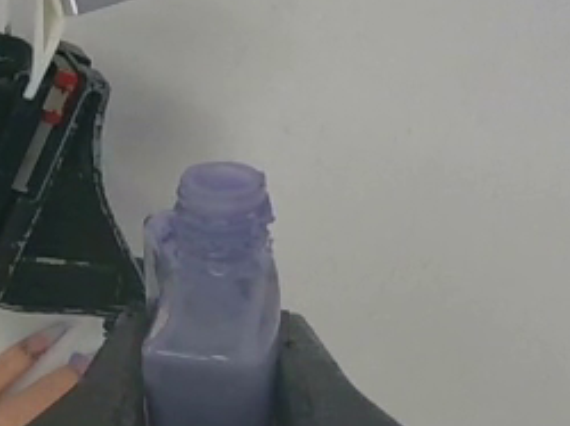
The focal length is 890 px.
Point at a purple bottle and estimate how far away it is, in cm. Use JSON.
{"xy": [210, 349], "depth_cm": 11.9}
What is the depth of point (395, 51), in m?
0.494
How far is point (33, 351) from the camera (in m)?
0.417
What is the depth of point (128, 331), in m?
0.133
